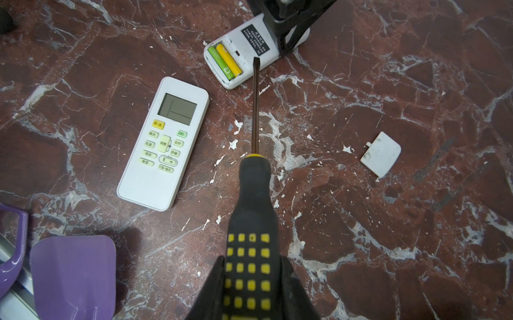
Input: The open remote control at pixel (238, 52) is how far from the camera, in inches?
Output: Approximately 8.3 in.
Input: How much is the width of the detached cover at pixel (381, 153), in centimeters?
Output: About 3.8 cm across.
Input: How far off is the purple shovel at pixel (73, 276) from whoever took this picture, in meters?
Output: About 0.174 m from the camera.
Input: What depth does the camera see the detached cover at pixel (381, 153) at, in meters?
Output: The camera is 0.224 m from the detached cover at pixel (381, 153).
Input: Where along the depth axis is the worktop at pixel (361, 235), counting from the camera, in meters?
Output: It's 0.214 m away.
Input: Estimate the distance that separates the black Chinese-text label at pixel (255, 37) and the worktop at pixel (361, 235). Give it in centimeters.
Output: 25.3 cm
